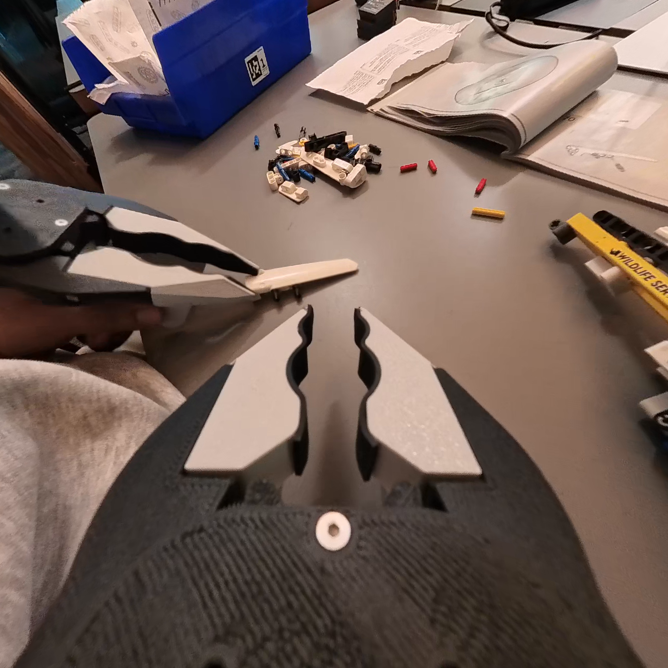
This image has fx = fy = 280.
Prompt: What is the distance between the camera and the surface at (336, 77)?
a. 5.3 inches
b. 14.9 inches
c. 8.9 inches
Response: b. 14.9 inches

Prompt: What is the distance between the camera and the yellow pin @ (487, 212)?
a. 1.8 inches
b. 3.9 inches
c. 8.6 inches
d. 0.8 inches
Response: c. 8.6 inches

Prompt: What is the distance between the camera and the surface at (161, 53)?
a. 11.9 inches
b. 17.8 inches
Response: a. 11.9 inches

